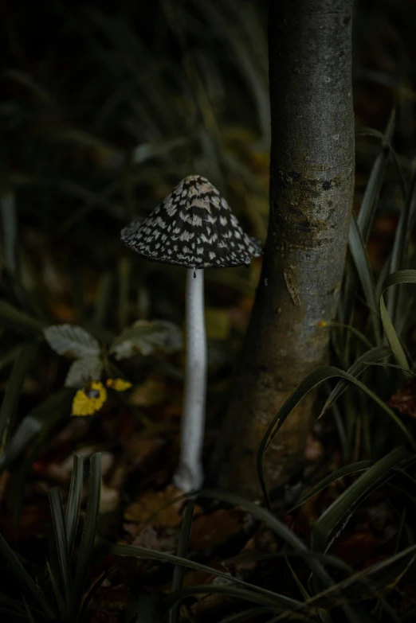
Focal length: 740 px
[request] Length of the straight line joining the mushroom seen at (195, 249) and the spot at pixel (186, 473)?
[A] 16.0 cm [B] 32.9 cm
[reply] [A] 16.0 cm
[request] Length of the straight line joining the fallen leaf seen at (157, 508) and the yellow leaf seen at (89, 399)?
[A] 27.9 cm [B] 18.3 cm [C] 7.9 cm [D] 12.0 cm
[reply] [C] 7.9 cm
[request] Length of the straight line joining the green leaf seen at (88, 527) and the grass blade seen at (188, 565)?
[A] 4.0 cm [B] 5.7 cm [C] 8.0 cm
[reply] [B] 5.7 cm
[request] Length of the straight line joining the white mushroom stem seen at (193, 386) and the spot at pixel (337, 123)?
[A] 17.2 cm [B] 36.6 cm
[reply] [A] 17.2 cm
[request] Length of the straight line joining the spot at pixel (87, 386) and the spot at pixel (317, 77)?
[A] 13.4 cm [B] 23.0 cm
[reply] [B] 23.0 cm
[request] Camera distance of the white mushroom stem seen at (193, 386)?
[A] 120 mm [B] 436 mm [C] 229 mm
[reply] [B] 436 mm
